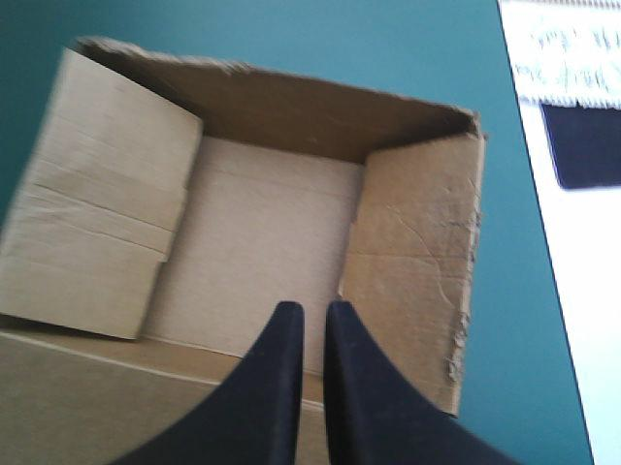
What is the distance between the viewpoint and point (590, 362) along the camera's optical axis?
0.37 metres

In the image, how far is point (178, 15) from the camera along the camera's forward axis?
454 mm

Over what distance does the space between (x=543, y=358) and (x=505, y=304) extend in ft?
0.16

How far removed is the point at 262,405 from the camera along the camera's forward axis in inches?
2.91

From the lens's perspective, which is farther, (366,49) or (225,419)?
(366,49)

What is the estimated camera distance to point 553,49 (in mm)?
450

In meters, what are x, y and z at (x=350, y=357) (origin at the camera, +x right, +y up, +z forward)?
(0.008, -0.028, 0.090)

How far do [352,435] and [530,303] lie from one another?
0.36m

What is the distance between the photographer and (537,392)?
36.7 cm

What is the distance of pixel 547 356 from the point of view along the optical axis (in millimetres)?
374

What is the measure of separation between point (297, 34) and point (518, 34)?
0.21 meters

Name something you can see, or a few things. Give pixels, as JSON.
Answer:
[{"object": "box", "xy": [263, 223]}]

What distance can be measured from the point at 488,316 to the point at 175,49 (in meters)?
0.35

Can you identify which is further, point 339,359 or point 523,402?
point 523,402

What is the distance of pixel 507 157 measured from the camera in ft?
1.37

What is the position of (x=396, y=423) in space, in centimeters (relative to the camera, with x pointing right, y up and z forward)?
(1.3, -3.1, 7.0)

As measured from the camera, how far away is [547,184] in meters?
0.41
